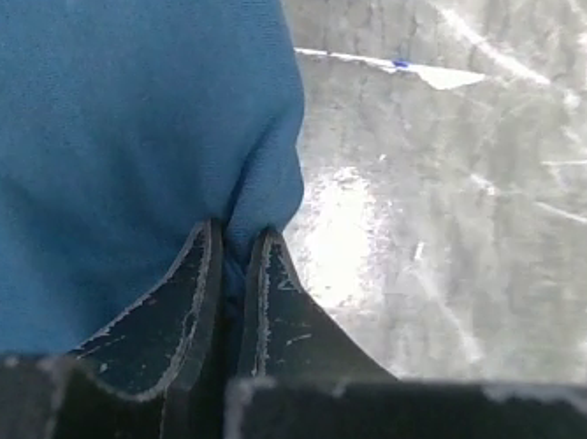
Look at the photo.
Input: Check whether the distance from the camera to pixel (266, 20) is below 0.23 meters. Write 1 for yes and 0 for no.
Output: 1
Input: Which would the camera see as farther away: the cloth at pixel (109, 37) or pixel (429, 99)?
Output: pixel (429, 99)
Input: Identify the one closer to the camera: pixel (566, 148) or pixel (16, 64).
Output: pixel (16, 64)
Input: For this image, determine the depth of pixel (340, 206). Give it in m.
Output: 0.206
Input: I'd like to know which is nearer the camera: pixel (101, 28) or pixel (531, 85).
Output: pixel (101, 28)
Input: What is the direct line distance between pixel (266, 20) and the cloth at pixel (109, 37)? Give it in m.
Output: 0.036
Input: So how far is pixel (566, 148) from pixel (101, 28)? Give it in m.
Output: 0.145
